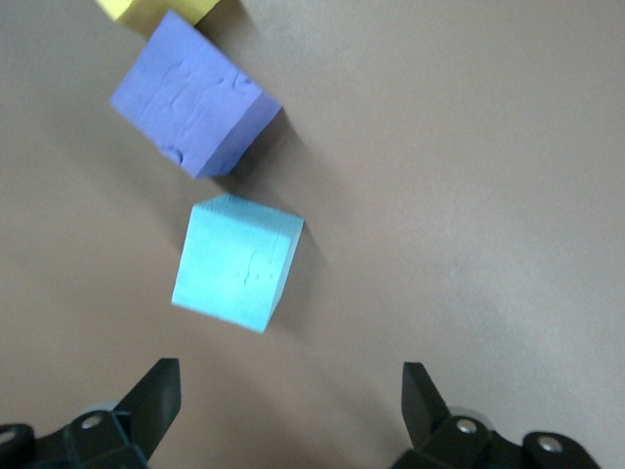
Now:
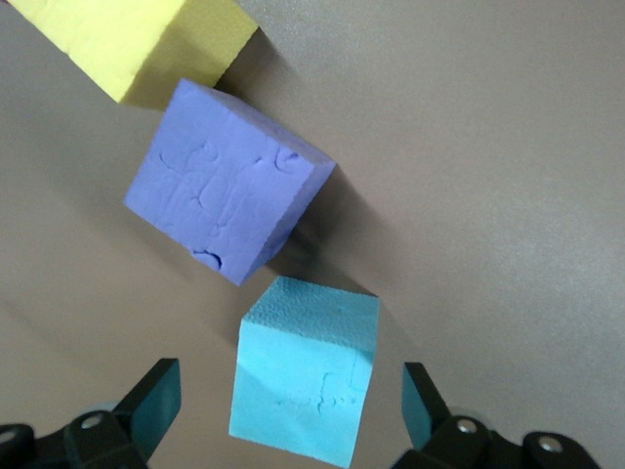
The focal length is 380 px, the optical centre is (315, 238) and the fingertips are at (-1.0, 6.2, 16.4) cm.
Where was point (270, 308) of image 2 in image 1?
[216, 205]
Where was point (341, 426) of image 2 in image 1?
[260, 297]
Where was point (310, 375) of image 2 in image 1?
[241, 254]
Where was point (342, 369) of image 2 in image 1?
[265, 250]
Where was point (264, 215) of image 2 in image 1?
[220, 124]
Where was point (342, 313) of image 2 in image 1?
[272, 216]
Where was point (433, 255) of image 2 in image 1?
[350, 190]
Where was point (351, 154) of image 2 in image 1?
[294, 101]
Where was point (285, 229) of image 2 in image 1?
[237, 146]
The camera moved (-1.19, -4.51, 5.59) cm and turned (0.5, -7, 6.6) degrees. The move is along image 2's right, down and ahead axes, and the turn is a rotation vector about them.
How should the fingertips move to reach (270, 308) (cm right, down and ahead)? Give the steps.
Match in image 1: (216, 205)
Lens distortion: small
Corrected for the turn = (216, 205) rotated by (-0.5, 7, -6.6) degrees = (261, 218)
Shift in y = 218 - 308 = -90 px
Pixels from centre = 218 - 238 = -20 px
Depth = (focal length × move down - pixels from centre × move ahead) / shift = (380 × (-4.51) - (-20) × 5.59) / (-90) = (-1713.8 - (-111.8)) / (-90) = -1602 / (-90) = 17.8 cm
Right of the camera = (x - centre x) × depth / focal length = (270 - 315) × 17.8 / 380 = -2.1 cm
Down from the camera = (y - centre y) × depth / focal length = (308 - 238) × 17.8 / 380 = 3.3 cm
From the fingertips = (right, down, depth) - fingertips = (-2.1, 3.3, 17.8) - (-1.0, 6.2, 16.4) = (-1.1, -2.9, 1.4) cm
Between the fingers? no
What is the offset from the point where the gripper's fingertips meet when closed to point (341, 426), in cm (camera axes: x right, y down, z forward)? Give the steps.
Match in image 1: (260, 297)
Lens distortion: small
Corrected for the turn = (260, 297) rotated by (-0.5, 7, -6.6) degrees = (314, 303)
Shift in y = 303 - 426 = -123 px
Pixels from centre = 303 - 238 = 65 px
Depth = (focal length × move down - pixels from centre × move ahead) / shift = (380 × (-4.51) - 65 × 5.59) / (-123) = (-1713.8 - 363.35) / (-123) = -2077.15 / (-123) = 16.9 cm
Right of the camera = (x - centre x) × depth / focal length = (341 - 315) × 16.9 / 380 = 1.2 cm
Down from the camera = (y - centre y) × depth / focal length = (426 - 238) × 16.9 / 380 = 8.4 cm
From the fingertips = (right, down, depth) - fingertips = (1.2, 8.4, 16.9) - (-1.0, 6.2, 16.4) = (2.2, 2.2, 0.5) cm
Between the fingers? no
